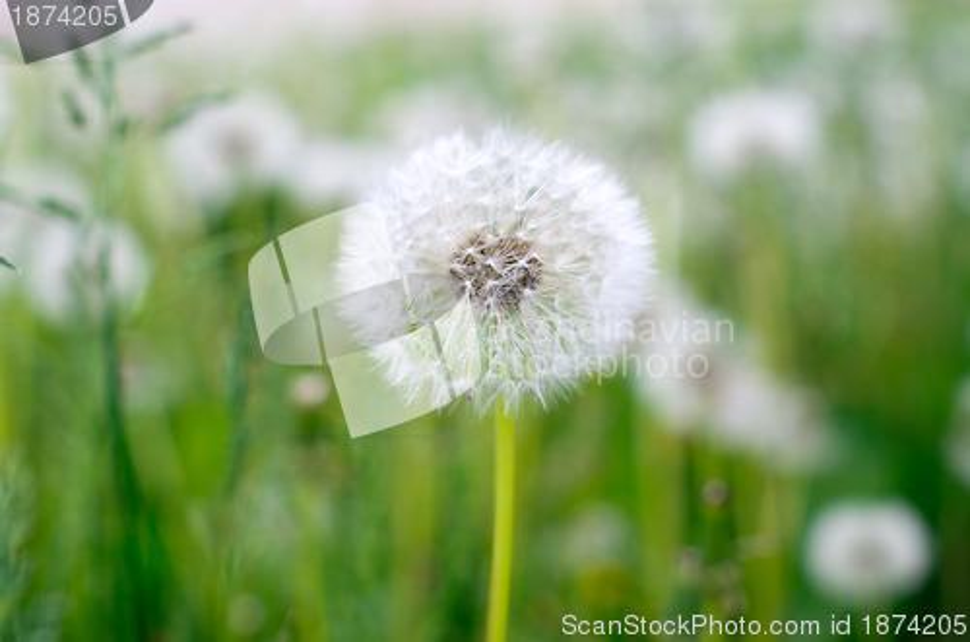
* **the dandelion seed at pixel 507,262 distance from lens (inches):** 8.4
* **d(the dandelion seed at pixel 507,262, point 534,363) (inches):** 0.7
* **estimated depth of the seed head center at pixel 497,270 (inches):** 8.3
